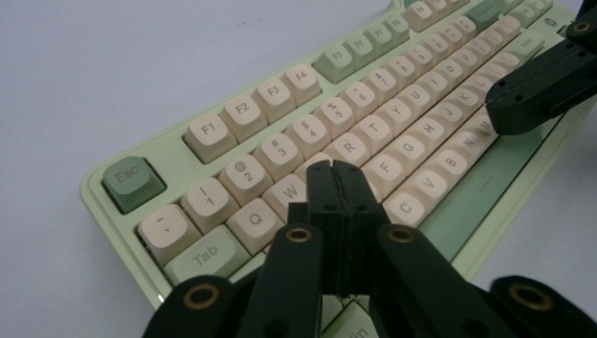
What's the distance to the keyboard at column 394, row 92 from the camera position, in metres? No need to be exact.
0.17 metres
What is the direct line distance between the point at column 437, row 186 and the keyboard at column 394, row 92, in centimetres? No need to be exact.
6 centimetres
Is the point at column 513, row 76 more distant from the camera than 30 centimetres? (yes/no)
no
